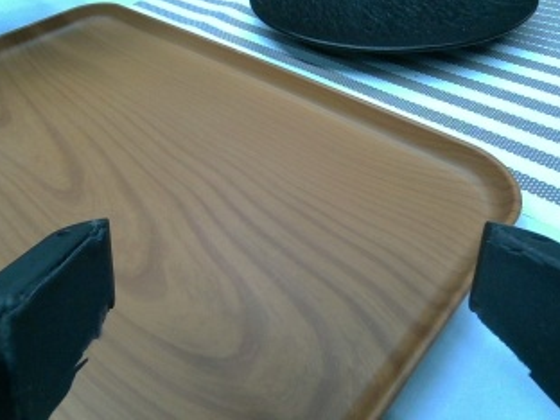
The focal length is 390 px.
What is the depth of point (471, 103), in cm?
23.0
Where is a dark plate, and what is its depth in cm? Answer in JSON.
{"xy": [392, 20], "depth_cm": 29.6}
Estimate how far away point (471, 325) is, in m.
0.138
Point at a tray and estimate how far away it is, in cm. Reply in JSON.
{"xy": [297, 207], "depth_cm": 18.1}
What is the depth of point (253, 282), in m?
0.156
